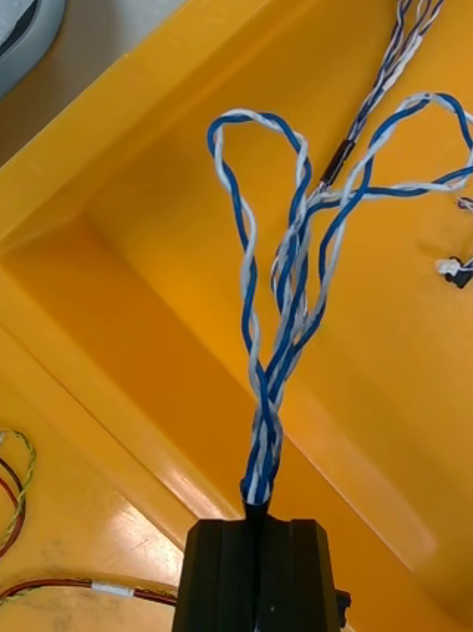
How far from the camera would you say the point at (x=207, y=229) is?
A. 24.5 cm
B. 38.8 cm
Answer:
A.
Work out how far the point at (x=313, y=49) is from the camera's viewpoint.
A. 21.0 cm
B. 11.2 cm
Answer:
A.
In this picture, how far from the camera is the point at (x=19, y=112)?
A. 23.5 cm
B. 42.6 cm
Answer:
A.
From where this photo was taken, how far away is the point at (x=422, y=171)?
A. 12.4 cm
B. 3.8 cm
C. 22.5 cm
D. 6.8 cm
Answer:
C.
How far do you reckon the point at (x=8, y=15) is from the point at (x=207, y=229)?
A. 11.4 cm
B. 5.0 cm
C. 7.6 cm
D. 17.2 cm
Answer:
A.
